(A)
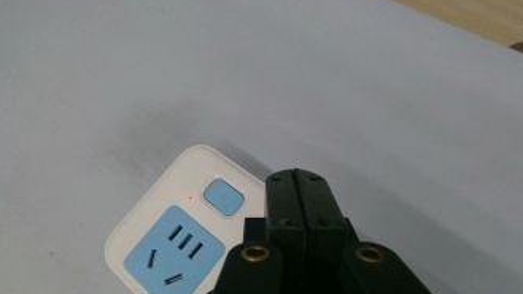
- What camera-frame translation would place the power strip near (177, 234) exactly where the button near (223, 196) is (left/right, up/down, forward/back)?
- right by 0.8 in / up by 0.6 in / forward by 0.1 in
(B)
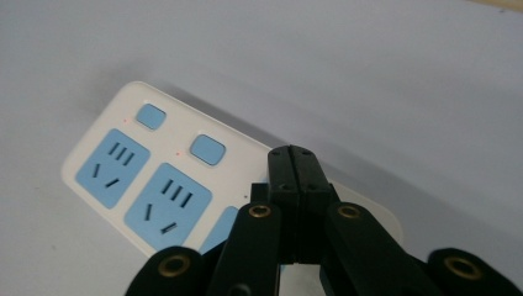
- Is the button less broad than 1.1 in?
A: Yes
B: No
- A: Yes
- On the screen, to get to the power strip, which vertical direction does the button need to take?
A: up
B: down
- B: down
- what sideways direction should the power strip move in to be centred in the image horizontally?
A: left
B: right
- B: right
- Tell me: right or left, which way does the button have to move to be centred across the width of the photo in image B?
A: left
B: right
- B: right
